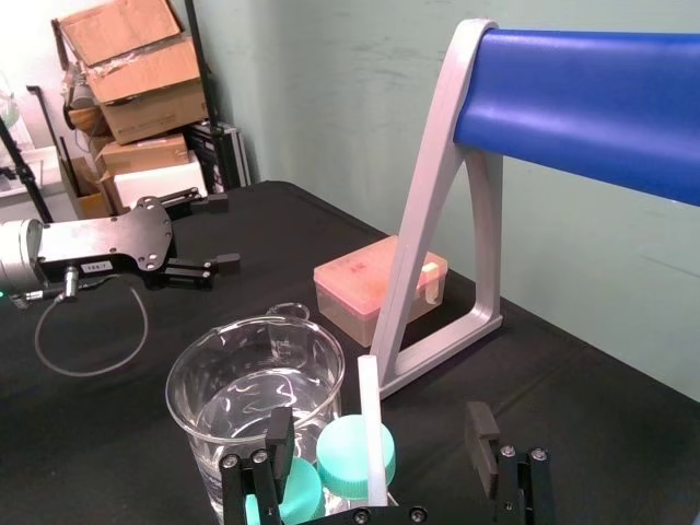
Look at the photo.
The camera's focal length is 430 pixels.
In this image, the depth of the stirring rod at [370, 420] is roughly 175 millimeters.
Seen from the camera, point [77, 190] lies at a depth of 2238 millimeters.
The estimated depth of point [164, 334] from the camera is 444 millimeters.
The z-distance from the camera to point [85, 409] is 363 millimeters.
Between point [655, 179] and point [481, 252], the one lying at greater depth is point [481, 252].
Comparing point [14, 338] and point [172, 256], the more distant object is point [14, 338].
